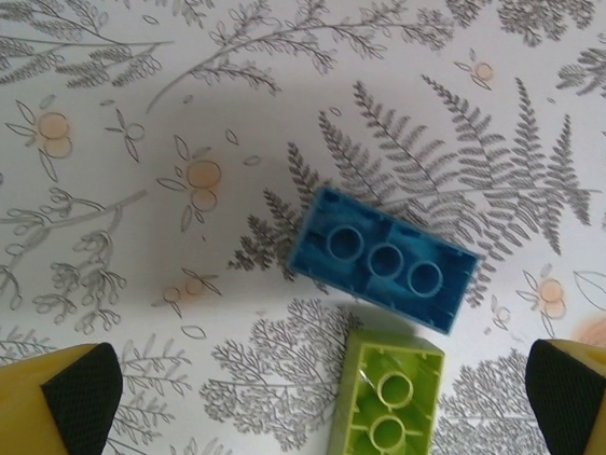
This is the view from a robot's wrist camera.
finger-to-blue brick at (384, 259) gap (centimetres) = 7
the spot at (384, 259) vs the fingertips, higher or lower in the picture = higher
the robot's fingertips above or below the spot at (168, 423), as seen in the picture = above
